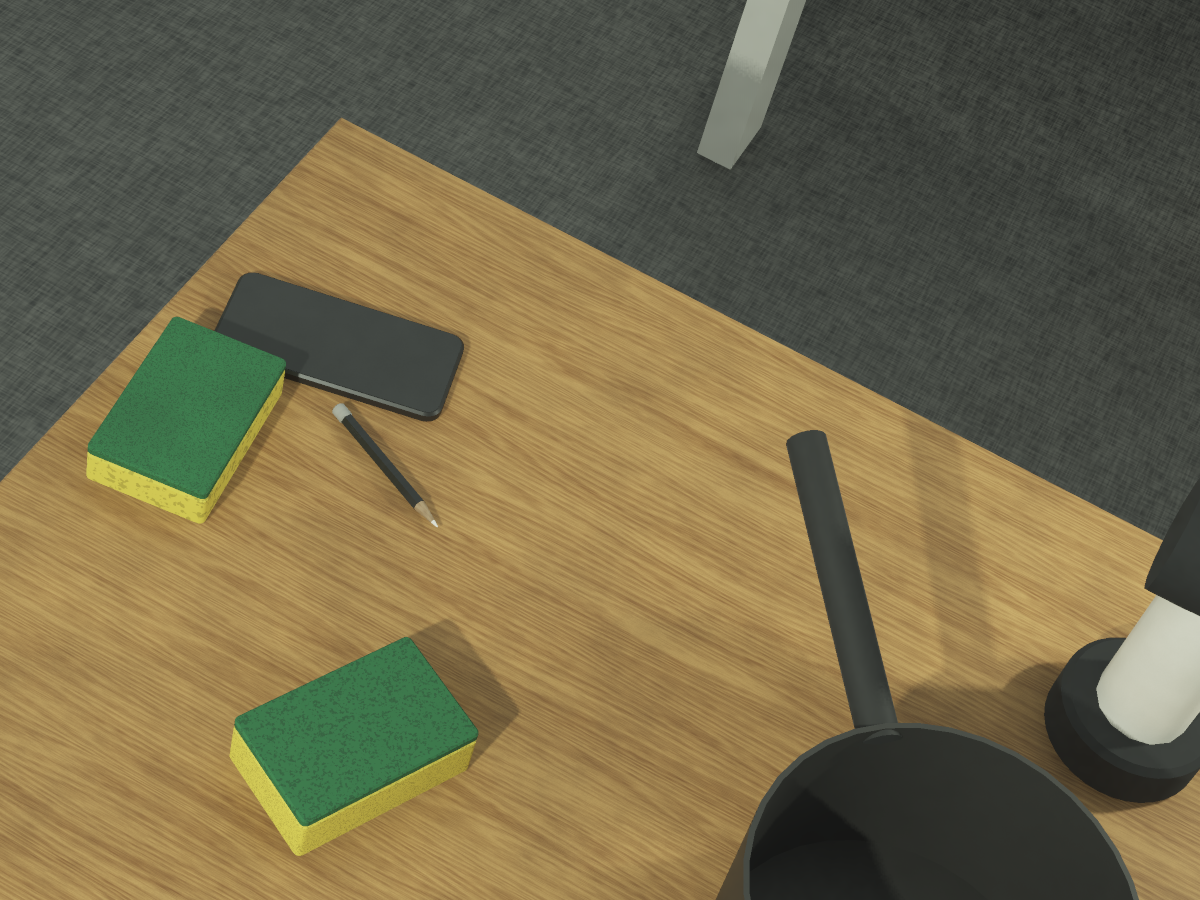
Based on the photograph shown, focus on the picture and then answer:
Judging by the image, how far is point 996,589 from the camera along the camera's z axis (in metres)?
1.35

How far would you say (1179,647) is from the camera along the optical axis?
46.95 inches

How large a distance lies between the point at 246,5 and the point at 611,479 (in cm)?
158.0

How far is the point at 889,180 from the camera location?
2793 mm

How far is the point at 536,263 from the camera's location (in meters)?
1.44

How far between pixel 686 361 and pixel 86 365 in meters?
1.12

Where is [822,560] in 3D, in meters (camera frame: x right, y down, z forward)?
(0.115, 0.057, 1.170)

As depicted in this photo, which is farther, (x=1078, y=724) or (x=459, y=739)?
(x=1078, y=724)

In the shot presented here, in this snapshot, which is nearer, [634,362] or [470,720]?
[470,720]

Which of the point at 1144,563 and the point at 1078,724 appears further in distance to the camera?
the point at 1144,563

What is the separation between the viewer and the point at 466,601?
1.26 metres

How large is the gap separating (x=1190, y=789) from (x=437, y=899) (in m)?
0.44

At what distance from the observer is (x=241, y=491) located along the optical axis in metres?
1.28

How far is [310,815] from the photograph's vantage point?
3.671 feet

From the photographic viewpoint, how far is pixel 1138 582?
137.4cm

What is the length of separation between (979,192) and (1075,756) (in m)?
1.64

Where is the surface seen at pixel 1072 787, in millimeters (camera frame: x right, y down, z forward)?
(266, 190, 1270)
